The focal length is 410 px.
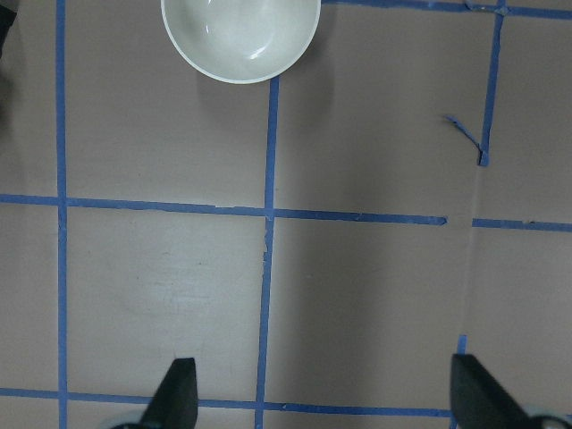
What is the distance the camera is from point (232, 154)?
47.5 cm

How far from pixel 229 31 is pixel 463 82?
267 millimetres

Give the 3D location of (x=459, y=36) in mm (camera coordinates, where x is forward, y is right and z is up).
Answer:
(461, 191, 200)

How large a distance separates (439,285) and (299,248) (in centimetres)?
17.2

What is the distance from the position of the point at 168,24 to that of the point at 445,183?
0.340m

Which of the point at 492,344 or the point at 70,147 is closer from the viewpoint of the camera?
the point at 70,147

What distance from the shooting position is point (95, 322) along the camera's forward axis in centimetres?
49.7

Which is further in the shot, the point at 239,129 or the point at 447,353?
the point at 447,353

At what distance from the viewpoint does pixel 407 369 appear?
50.7 cm

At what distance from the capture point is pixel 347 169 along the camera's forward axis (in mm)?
477

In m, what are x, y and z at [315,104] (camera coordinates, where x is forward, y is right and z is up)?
(0.469, 0.031, 0.127)

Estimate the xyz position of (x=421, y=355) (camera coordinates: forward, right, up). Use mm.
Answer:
(504, 162, -169)

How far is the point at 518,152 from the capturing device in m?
0.475

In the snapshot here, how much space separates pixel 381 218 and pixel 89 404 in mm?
422

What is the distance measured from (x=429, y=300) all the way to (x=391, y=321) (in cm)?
5.1

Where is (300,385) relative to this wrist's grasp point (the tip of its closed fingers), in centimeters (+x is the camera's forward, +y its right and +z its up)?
(34.8, 0.3, -15.1)

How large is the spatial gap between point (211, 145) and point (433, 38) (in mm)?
276

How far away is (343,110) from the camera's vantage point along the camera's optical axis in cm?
47.0

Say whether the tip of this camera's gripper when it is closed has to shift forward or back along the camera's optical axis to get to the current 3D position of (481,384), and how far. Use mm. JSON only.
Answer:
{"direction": "back", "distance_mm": 38}

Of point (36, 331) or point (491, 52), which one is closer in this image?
point (491, 52)

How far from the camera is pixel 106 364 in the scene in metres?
0.503

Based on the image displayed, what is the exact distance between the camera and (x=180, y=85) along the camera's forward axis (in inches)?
18.34

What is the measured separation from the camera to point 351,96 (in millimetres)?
468

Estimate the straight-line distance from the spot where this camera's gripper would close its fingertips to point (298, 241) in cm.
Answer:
32.8

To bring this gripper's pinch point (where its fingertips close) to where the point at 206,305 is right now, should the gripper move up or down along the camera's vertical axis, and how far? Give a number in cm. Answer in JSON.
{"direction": "down", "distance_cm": 4.9}
